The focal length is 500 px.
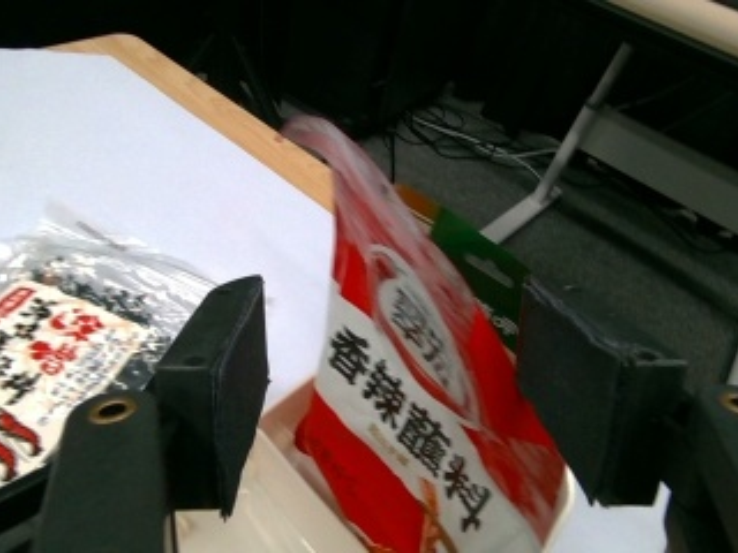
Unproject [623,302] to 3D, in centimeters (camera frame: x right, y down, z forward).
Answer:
(78.4, 8.2, 156.9)

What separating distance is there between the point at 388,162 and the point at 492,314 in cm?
162.9

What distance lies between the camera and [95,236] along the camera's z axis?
38.7 cm

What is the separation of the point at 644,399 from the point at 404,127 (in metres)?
2.005

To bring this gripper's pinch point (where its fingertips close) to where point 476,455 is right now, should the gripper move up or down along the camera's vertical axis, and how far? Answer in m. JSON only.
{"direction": "down", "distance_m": 0.060}

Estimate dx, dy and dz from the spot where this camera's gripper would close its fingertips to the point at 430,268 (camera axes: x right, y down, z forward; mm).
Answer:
(17, -9, 67)

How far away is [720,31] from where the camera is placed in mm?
923

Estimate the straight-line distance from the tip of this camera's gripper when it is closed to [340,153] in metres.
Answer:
0.093

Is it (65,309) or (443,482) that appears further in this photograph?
(65,309)

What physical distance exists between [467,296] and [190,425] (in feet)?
0.401

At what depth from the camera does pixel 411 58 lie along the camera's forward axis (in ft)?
5.696

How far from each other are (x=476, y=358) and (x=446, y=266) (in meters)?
0.034

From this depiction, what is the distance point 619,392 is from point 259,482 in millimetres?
263

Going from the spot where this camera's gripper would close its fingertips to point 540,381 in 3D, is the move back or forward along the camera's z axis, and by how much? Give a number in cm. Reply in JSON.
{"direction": "back", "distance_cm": 1.9}

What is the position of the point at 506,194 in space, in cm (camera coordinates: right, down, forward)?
(49.3, -29.5, 182.7)

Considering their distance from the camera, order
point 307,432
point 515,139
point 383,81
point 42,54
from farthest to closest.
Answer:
1. point 515,139
2. point 383,81
3. point 42,54
4. point 307,432

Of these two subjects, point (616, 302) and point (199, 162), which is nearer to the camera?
point (199, 162)

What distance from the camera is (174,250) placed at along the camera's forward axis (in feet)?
1.328

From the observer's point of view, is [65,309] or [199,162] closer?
[65,309]

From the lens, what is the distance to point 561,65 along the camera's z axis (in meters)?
1.885

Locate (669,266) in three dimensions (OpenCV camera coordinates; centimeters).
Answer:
(103.7, -3.6, 176.0)

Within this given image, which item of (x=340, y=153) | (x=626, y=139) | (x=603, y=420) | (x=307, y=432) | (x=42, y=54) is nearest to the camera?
(x=603, y=420)

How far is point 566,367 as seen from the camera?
8.4cm

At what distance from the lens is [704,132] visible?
5.546 feet

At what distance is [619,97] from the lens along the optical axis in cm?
166.4

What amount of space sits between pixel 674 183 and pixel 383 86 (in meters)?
0.957

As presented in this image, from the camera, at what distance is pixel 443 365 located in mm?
191
